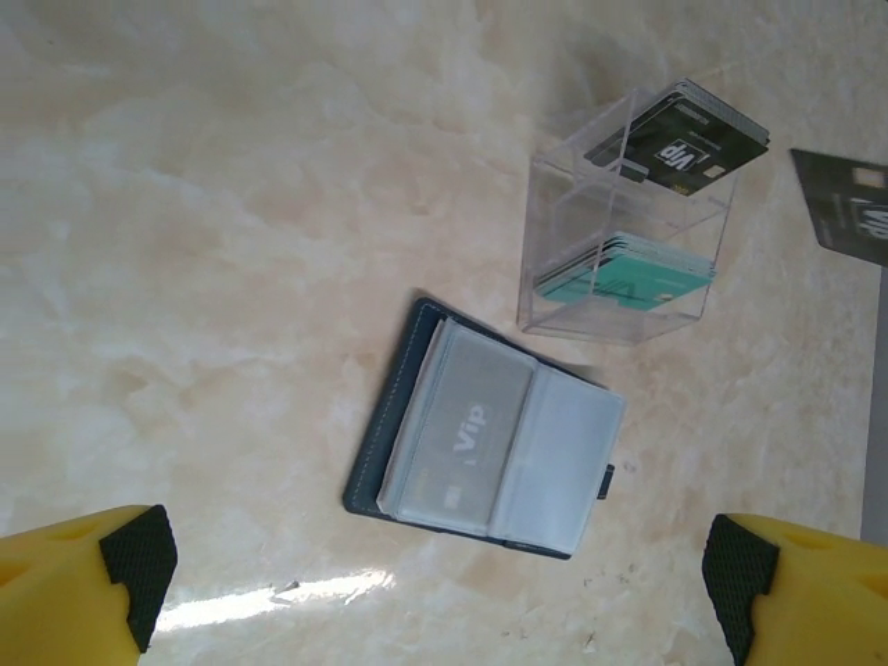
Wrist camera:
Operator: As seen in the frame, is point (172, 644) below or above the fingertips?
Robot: Below.
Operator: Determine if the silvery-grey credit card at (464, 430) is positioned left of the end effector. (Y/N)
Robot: N.
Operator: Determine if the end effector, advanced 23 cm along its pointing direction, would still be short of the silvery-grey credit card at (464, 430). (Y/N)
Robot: N.
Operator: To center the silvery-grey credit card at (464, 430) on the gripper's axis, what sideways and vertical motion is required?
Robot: 1.2 cm right, 8.6 cm down.
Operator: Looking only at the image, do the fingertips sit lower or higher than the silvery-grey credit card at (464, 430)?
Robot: Lower.
